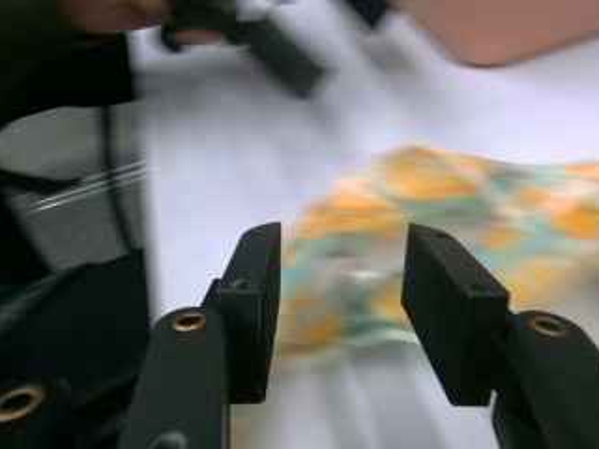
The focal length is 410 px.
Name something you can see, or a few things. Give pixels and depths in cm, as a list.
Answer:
- lemon-print bag [468,216]: 17.7 cm

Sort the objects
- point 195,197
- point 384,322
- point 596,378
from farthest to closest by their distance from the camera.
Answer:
point 195,197 → point 384,322 → point 596,378

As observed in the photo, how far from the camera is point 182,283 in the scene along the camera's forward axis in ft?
0.643

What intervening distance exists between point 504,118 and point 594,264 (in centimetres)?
9.9

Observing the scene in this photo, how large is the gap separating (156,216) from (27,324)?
0.472ft

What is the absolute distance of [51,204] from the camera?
1.127 metres

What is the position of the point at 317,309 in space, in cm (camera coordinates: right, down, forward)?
(0.7, 3.5, 16.6)

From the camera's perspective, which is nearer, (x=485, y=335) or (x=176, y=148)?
(x=485, y=335)

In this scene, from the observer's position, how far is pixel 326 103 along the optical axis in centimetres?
26.1

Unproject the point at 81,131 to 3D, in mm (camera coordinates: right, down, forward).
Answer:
(-698, -297, 1302)

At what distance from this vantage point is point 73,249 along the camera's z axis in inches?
40.07

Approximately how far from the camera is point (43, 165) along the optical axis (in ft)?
4.031

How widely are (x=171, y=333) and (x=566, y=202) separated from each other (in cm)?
17.3

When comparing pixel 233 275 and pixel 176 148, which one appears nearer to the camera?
pixel 233 275

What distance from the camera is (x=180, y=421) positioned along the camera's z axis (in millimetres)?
49

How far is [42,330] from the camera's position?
10.91 inches

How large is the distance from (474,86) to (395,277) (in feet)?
0.479

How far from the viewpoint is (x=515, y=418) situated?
0.066 m
